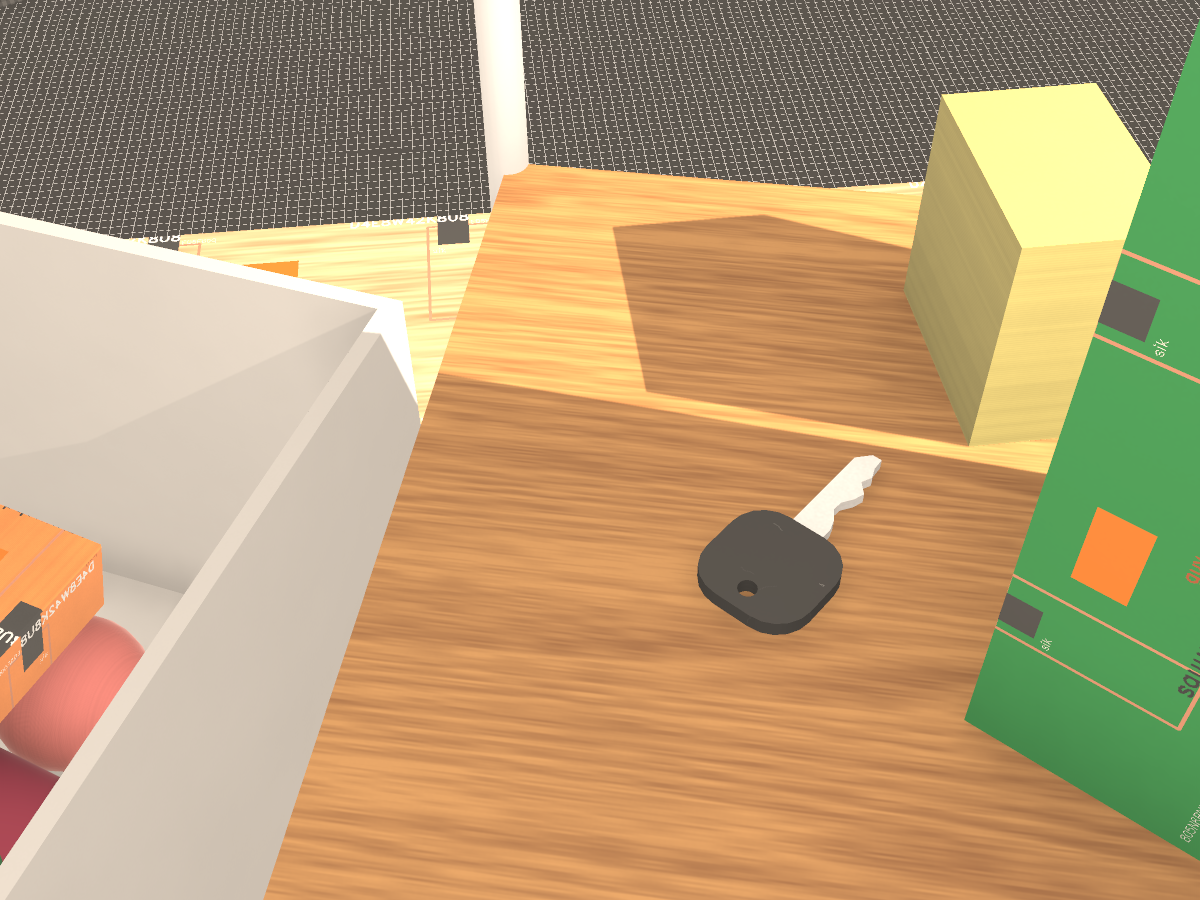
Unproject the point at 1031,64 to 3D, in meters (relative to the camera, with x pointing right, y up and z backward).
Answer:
(0.732, 0.654, -2.347)

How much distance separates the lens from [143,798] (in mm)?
385

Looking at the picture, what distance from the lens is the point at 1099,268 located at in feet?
0.865

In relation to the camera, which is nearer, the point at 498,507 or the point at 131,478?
the point at 498,507

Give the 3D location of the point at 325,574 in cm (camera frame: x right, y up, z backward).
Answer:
(-9.3, -4.2, -47.1)

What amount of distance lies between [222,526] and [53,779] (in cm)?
12.9

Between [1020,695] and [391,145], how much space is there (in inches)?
81.76

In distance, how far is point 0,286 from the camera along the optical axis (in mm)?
539

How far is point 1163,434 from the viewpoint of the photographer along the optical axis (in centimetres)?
18.4

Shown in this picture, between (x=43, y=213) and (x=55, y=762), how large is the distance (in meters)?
1.714

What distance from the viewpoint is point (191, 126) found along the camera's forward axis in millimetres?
2245

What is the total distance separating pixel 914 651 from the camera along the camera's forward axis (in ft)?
0.856

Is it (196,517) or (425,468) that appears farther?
(196,517)

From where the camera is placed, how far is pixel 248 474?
57.5 cm

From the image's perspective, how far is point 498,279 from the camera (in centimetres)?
33.6

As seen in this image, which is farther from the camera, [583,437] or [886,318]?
[886,318]

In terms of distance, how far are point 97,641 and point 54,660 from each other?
2.0cm

